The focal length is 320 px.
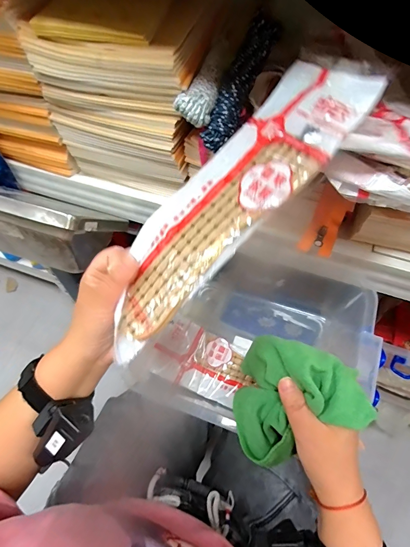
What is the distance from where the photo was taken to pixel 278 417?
1.080 ft

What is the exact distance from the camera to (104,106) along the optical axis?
1.326 ft

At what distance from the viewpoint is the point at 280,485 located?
449mm

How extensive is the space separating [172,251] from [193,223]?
0.033 metres

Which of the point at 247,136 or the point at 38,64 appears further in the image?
the point at 38,64

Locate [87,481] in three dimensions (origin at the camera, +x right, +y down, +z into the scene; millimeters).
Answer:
(-163, 288, 445)

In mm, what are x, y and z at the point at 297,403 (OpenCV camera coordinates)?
(88, 124, 304)

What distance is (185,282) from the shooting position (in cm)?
27.8

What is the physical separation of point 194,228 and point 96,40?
0.238 m

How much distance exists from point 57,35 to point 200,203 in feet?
0.822

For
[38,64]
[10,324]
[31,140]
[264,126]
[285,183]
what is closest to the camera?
[285,183]

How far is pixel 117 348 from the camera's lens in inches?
11.17

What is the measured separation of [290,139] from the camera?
0.276 metres

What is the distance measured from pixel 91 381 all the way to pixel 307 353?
0.223m

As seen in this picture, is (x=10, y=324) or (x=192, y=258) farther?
(x=10, y=324)

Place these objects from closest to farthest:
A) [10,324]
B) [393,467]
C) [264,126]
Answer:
1. [264,126]
2. [393,467]
3. [10,324]

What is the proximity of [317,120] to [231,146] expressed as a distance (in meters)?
0.081

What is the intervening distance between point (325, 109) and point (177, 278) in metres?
0.187

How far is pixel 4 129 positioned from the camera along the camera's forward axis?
19.42 inches

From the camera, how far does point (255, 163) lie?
0.288m

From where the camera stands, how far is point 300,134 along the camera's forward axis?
0.272 metres

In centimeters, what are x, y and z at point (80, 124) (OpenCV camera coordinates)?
(-17.2, -20.7, 44.5)

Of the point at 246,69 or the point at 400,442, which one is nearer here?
the point at 246,69
